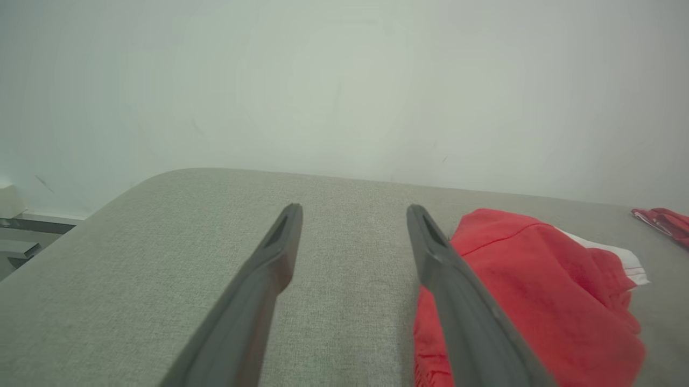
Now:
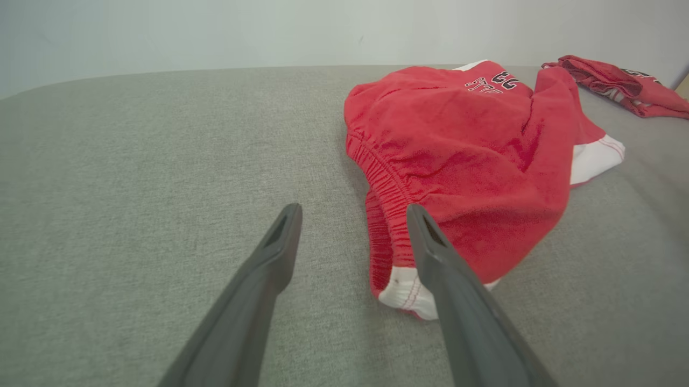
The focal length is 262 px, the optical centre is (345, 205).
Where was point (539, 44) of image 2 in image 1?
[623, 179]
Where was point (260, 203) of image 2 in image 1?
[383, 353]
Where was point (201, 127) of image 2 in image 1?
[326, 251]
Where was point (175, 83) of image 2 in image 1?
[299, 194]
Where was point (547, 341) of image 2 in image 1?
out of view
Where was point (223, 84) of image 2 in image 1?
[339, 204]
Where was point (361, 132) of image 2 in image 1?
hidden
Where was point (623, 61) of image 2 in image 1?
out of view
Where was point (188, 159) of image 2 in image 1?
[319, 287]
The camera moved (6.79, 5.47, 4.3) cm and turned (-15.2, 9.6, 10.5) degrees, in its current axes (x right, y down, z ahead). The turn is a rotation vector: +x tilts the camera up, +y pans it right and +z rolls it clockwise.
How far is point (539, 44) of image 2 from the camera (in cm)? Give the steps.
In image 1: (623, 179)
Lens distortion: too large to triangulate
Depth: about 68.7 cm
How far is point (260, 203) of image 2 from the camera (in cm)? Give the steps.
In image 1: (383, 353)
Lens distortion: small
With the camera's turn undone = (383, 353) rotated by (15.2, -9.6, -10.5) degrees = (355, 266)
Parallax in x = 355 - 260 = 95 px
Pixels from centre = 355 - 345 = 10 px
Depth = (focal length * move right - pixels from centre * move ahead) / parallax = (262 * 6.79 - 10 * 4.3) / 95 = (1778.98 - 43) / 95 = 1735.98 / 95 = 18.3 cm
